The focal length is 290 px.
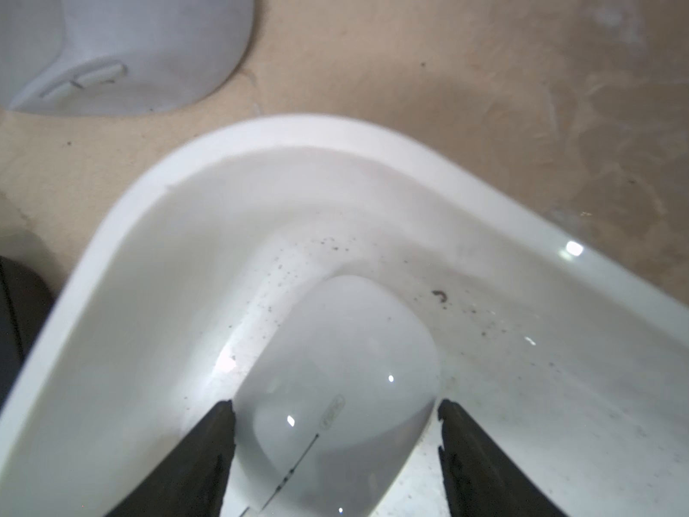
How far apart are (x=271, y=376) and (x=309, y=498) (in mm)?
36

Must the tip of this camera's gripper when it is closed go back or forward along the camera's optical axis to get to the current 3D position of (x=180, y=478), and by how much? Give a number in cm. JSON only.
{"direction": "back", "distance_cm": 3.0}

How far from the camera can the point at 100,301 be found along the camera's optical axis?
0.212 feet

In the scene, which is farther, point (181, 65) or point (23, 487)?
point (181, 65)

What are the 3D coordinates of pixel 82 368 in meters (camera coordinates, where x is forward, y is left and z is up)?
(0.070, 0.065, -0.025)

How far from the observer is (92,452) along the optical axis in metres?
0.087

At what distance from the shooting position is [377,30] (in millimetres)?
116

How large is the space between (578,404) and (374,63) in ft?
0.492

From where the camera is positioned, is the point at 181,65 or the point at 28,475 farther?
the point at 181,65

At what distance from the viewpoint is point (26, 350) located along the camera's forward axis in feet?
0.362

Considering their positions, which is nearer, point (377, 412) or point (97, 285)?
point (97, 285)

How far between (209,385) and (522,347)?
0.437ft

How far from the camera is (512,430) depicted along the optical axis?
0.119 meters

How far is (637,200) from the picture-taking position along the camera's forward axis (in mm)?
112

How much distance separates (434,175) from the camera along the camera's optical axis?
0.176ft

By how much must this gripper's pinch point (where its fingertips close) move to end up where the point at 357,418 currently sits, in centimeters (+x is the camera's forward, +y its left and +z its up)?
(-0.4, -0.5, 0.3)

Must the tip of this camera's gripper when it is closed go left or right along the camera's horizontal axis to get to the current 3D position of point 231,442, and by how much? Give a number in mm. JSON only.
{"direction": "left", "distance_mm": 35}

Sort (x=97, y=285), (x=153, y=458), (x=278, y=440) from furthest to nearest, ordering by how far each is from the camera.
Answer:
1. (x=153, y=458)
2. (x=278, y=440)
3. (x=97, y=285)

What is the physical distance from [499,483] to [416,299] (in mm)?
63

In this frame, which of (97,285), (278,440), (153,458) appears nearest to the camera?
(97,285)

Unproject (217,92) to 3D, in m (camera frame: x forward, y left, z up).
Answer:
(0.124, 0.055, 0.067)

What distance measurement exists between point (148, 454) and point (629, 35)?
0.237 m

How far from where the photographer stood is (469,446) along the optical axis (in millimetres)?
77

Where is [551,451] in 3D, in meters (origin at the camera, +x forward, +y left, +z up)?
(0.118, -0.082, -0.071)

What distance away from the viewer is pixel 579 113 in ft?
0.368

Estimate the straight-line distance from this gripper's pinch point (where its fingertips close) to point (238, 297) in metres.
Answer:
0.061
